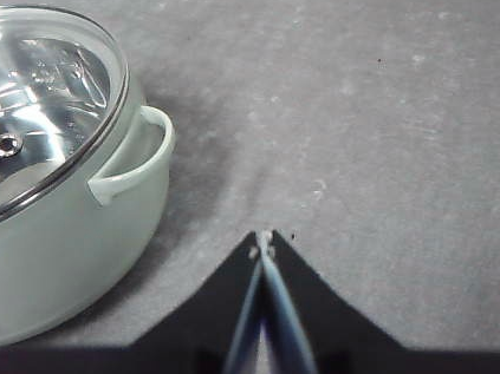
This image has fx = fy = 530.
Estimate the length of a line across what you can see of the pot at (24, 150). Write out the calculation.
Physical size ≈ 25.2 cm
Edges: (25, 7), (25, 336)
Apparent size = 336 − 7 = 329 px
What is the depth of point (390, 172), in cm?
45.6
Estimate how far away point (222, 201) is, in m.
0.46
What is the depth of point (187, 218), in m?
0.45
